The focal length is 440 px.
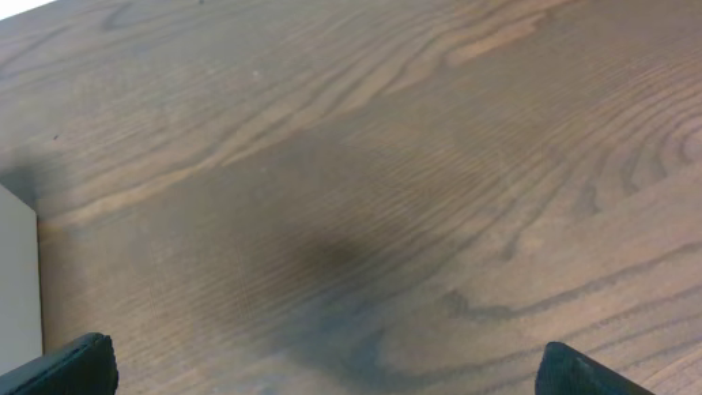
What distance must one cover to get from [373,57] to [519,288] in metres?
0.249

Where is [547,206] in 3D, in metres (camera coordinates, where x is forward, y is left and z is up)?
(0.332, -0.143, -0.007)

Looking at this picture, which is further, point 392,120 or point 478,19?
point 478,19

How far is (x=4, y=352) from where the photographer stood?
9.53 inches

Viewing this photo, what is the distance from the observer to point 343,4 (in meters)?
0.475

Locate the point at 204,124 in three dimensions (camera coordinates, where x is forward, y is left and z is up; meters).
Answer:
(0.391, 0.132, 0.065)

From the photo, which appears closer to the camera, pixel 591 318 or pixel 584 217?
pixel 591 318

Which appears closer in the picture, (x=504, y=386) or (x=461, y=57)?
(x=504, y=386)

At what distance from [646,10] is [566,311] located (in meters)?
0.328

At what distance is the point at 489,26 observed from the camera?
44.4 cm

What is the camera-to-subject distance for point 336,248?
319 mm

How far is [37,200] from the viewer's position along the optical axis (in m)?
0.353

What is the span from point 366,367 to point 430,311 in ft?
0.183

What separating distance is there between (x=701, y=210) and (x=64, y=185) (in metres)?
0.492

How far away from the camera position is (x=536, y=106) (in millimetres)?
385

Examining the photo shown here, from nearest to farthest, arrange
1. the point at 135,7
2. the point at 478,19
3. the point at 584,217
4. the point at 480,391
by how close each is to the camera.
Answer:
the point at 480,391 → the point at 584,217 → the point at 478,19 → the point at 135,7

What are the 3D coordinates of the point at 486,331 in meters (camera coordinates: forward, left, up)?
(0.284, -0.086, -0.085)

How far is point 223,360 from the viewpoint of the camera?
278mm

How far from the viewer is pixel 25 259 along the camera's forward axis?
0.996 feet

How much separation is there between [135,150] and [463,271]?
0.291m

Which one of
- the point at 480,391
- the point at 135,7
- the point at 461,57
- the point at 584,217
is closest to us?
the point at 480,391

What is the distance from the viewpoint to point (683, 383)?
0.265 metres

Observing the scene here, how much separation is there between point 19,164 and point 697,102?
58.0 cm
